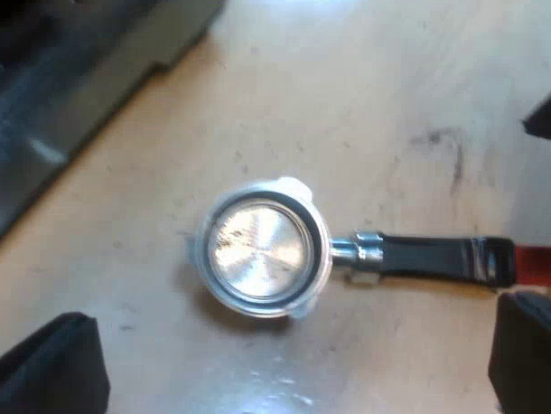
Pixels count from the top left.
Q: How far back from the lens is the metal holder @ (266,249)?
A: approximately 26.5 centimetres
Q: Along the viewing direction, how far away is the dark handle @ (429,258)?
A: approximately 27.4 centimetres
Q: Between the dark handle @ (429,258) and the espresso machine @ (63,88), how far is it?
A: approximately 19.1 centimetres
Q: Can you tell how far the espresso machine @ (63,88) is from the camera?
A: approximately 25.0 centimetres
Q: Straight-line distance, pixel (373,352) to the pale wooden table @ (343,98)?
A: approximately 15.7 centimetres
